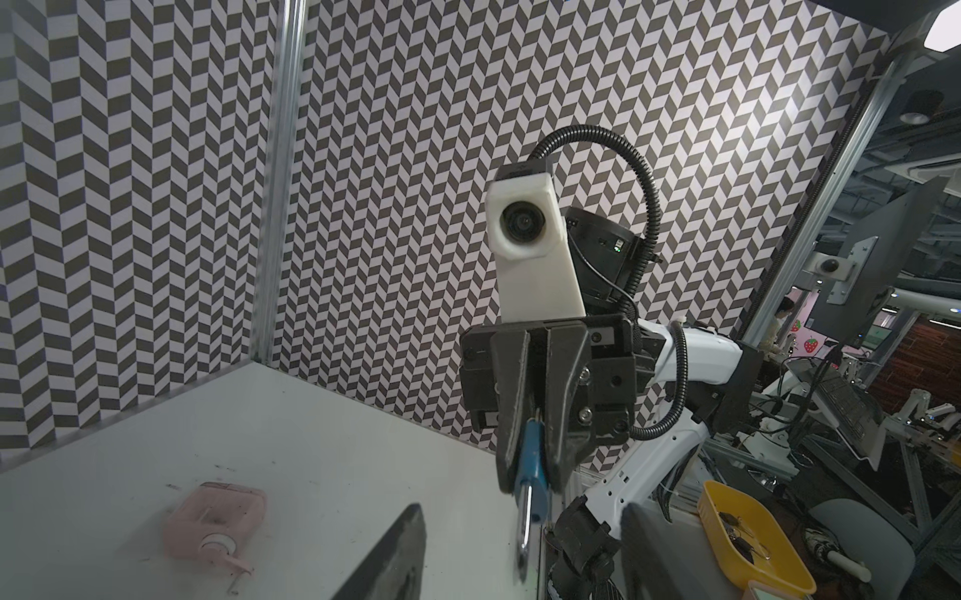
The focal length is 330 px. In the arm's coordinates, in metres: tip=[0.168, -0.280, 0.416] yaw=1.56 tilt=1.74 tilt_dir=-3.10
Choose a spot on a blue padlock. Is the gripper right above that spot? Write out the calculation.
Blue padlock: pixel (531, 465)
Spot straight below the gripper: below the picture
Error right in the picture ≈ 0.005 m
Error up in the picture ≈ 0.022 m
Picture right, in the arm's axes = (cos(yaw), sin(yaw)) = (cos(1.56), sin(1.56)) = (0.011, 1.000)
Picture up, in the arm's axes = (-sin(yaw), cos(yaw)) = (-1.000, 0.011)
Move = error right × picture right + error up × picture up = 0.005 × (0.011, 1.000) + 0.022 × (-1.000, 0.011) = (-0.022, 0.005) m
New position = tip + move = (0.168, -0.280) + (-0.022, 0.005) = (0.146, -0.275) m
Distance to move = √((-0.022)² + 0.005²) = 0.023 m
Lined up (within 0.02 m)? 0.023 ≥ 0.02, so no
